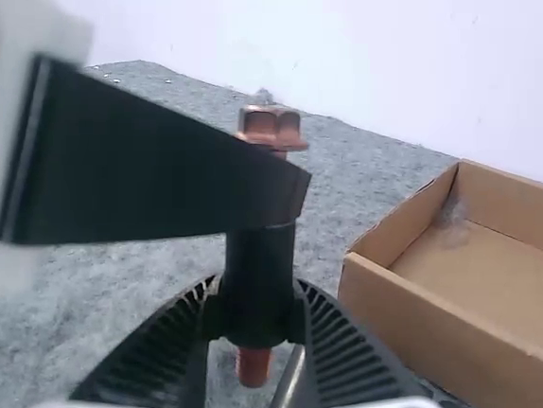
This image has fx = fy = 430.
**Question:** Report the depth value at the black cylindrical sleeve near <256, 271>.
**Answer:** 4.1 in

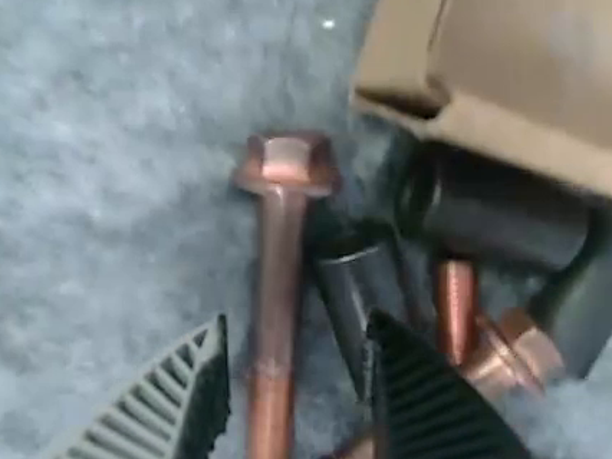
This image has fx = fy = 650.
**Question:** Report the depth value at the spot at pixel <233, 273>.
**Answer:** 5.2 in

